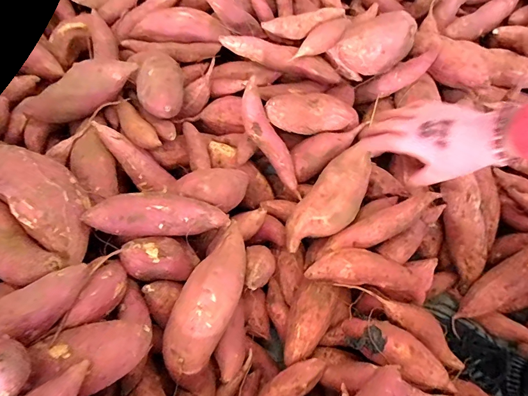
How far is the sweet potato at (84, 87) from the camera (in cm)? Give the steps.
Edges: (33, 119), (125, 61)
Physical size ~ 15.3 cm
Size in pixels = sqrt((125 - 33)**2 + (119 - 61)**2) = 109 px
Focal length ~ 360 px
Distance from the camera = focal length * physical size / size in pixels = 360 * 15.3 / 109 = 50.5 cm
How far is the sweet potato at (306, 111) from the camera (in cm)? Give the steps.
Edges: (267, 114), (358, 114)
Physical size ~ 14.0 cm
Size in pixels = 358 - 267 = 91 px
Distance from the camera = focal length * physical size / size in pixels = 360 * 14.0 / 91 = 55.4 cm
